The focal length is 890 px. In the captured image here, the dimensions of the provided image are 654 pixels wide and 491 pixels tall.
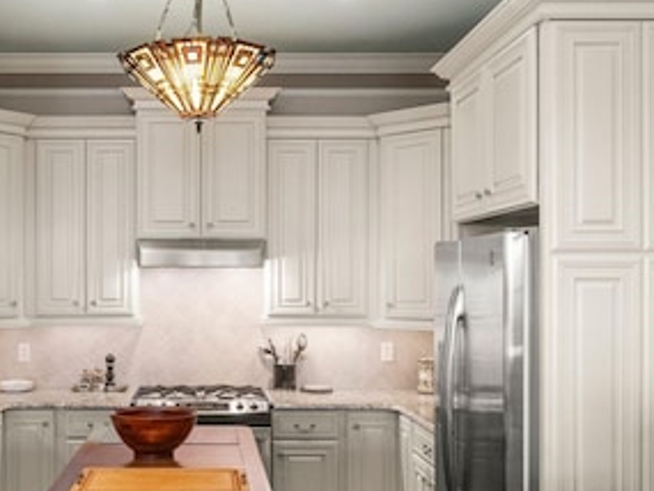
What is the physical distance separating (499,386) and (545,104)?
961 millimetres

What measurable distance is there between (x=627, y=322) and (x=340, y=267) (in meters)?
2.25

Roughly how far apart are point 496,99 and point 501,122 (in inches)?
4.2

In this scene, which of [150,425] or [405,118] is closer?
[150,425]

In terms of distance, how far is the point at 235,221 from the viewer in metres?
4.99

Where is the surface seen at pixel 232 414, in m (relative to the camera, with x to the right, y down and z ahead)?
(-0.49, 0.88, 4.54)

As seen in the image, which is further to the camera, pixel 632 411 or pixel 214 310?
pixel 214 310

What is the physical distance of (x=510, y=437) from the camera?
3069 mm

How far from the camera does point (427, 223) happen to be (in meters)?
4.98

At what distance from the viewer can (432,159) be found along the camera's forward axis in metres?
4.97

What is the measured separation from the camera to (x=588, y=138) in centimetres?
309

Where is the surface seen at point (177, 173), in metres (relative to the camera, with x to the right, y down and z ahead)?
(-0.85, -0.41, 4.96)

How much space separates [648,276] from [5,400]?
327 cm

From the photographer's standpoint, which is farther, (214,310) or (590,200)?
(214,310)

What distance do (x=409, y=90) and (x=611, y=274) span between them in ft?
8.72

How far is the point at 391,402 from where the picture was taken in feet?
16.0

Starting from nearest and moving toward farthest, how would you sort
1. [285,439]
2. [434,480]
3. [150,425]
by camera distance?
[150,425] → [434,480] → [285,439]

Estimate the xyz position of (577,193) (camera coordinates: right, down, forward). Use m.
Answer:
(0.81, -0.16, 3.07)

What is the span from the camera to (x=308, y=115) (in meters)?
5.27

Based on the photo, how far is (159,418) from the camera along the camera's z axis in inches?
120

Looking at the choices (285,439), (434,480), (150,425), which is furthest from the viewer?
(285,439)

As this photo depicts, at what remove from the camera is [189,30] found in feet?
15.8

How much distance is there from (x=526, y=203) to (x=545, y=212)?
0.45 feet
